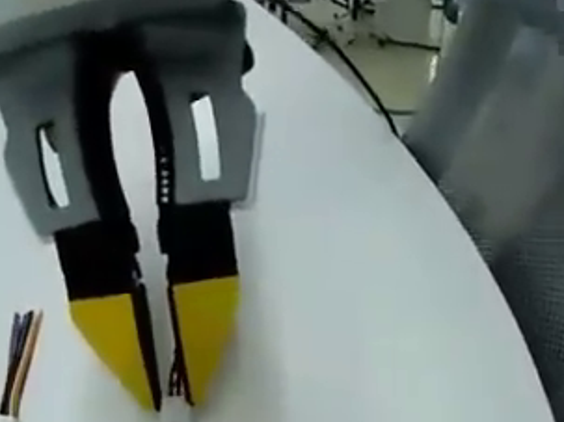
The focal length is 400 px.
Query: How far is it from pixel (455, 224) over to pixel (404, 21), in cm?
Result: Approx. 371.6 cm.
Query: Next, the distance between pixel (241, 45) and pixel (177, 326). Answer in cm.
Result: Approx. 8.8 cm.
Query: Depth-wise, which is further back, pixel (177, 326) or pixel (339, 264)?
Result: Pixel (339, 264).
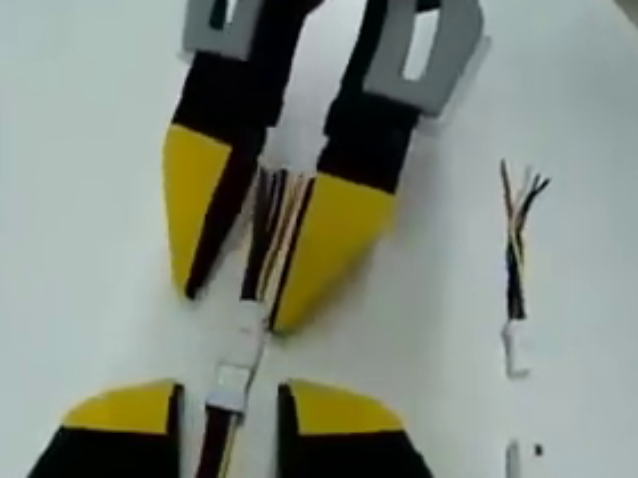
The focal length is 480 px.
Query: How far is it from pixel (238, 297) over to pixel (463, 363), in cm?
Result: Approx. 7.4 cm.
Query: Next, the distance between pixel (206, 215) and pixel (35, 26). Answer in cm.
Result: Approx. 23.5 cm.
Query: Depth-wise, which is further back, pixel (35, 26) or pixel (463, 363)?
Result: Pixel (35, 26).
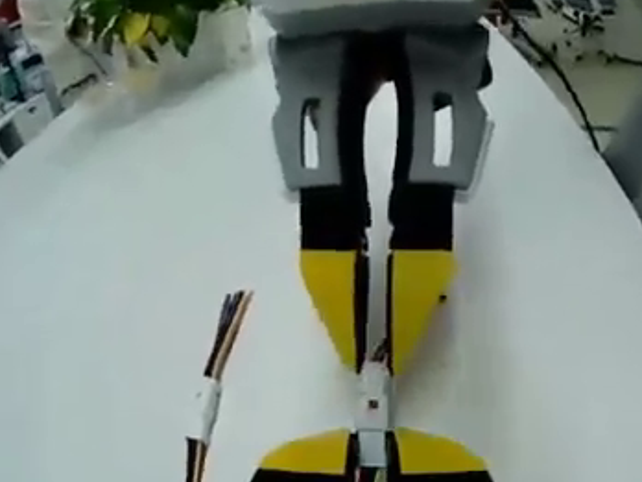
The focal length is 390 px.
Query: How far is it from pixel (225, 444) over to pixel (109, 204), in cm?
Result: Approx. 30.7 cm.
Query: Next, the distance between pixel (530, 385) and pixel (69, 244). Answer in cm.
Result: Approx. 39.9 cm.
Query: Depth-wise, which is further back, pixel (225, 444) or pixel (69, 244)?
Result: Pixel (69, 244).
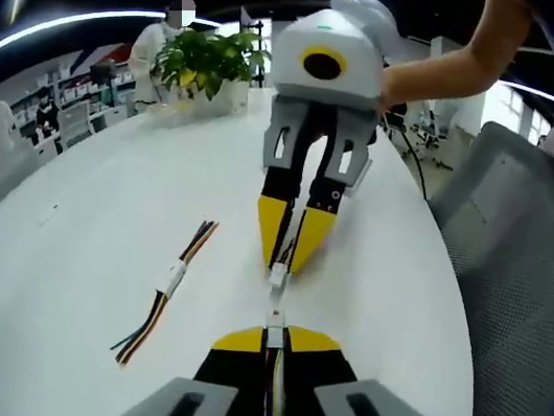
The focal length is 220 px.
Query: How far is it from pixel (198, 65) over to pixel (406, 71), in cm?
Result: Approx. 56.7 cm.
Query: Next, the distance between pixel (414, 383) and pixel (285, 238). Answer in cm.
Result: Approx. 16.9 cm.
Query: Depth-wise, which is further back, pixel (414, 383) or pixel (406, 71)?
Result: Pixel (406, 71).
